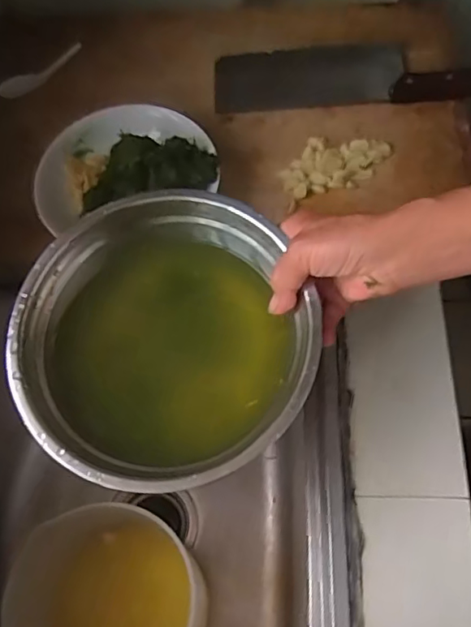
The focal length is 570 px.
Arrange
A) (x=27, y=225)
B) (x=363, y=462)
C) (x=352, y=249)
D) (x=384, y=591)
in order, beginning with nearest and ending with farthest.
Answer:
(x=352, y=249) < (x=384, y=591) < (x=363, y=462) < (x=27, y=225)

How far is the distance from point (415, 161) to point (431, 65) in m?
0.147

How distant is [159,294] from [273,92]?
0.327m

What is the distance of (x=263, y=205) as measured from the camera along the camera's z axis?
60.9 centimetres

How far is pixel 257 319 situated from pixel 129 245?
0.403ft

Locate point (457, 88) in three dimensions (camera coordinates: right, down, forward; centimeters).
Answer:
(24.2, -24.5, 62.4)

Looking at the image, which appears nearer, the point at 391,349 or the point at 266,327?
the point at 266,327

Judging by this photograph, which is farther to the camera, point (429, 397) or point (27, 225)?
point (27, 225)

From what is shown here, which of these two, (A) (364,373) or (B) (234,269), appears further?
(A) (364,373)

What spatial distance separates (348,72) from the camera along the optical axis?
2.167ft

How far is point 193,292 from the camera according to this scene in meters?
0.471

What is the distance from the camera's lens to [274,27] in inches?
27.48

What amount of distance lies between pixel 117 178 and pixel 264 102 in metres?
0.219

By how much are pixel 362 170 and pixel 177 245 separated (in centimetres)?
23.8

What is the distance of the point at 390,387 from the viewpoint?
536 mm

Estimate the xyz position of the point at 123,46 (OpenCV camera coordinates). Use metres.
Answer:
(-0.133, -0.316, 0.681)

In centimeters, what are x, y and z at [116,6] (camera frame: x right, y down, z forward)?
(-14.3, -36.8, 69.1)

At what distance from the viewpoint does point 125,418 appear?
1.425 feet

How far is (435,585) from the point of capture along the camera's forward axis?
1.479ft

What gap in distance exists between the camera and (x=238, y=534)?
660 millimetres

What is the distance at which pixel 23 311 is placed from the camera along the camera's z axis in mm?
437

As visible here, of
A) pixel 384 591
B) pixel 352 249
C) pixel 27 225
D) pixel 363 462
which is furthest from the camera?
pixel 27 225

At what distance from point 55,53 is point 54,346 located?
0.413 meters
